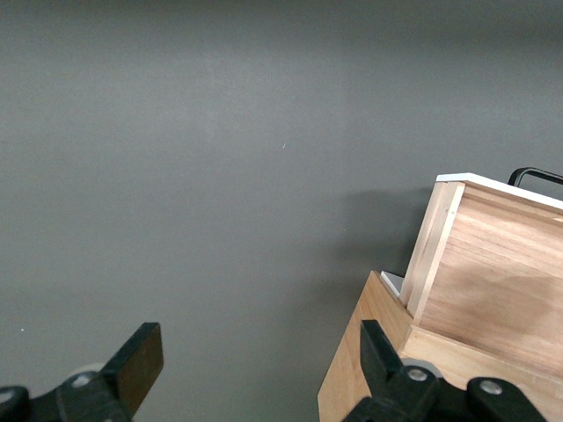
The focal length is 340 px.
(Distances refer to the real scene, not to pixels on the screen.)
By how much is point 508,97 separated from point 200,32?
491 millimetres

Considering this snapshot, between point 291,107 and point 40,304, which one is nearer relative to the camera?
point 291,107

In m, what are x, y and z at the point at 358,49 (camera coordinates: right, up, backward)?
(0.115, 0.255, -0.524)

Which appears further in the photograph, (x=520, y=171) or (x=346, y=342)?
(x=346, y=342)

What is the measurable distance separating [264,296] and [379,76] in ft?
1.343

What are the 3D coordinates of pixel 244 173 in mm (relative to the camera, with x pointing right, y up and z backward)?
(-65, 68, -562)

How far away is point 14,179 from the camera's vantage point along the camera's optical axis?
22.82 inches

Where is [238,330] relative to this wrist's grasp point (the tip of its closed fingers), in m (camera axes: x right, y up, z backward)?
(-0.071, -0.144, -0.444)

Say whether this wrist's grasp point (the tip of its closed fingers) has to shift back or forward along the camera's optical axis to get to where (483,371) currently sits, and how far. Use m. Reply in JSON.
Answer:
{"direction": "forward", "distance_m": 0.210}

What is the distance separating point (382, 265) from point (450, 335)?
0.499 ft

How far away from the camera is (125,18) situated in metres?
0.530

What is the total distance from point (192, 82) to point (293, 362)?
0.512 meters

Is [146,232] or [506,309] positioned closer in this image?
[506,309]

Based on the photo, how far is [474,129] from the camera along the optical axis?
53.6cm

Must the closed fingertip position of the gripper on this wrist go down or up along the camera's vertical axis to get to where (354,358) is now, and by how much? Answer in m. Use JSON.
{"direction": "down", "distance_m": 0.151}

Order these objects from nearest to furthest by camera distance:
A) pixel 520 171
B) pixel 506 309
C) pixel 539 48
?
pixel 520 171 < pixel 506 309 < pixel 539 48

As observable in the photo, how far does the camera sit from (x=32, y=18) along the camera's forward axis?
0.536m

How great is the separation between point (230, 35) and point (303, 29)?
11.5 cm

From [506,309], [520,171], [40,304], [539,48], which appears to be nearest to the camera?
[520,171]

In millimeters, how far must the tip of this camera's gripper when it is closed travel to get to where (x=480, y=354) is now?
321

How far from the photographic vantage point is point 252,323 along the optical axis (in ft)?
1.985

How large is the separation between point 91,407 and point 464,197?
45.8 centimetres

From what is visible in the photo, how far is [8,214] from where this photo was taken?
0.590m

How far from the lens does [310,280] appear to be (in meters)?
0.588

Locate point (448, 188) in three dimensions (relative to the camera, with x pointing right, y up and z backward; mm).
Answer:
(204, 33, -422)

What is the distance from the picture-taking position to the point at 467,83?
0.525 metres

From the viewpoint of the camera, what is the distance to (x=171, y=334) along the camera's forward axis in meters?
0.615
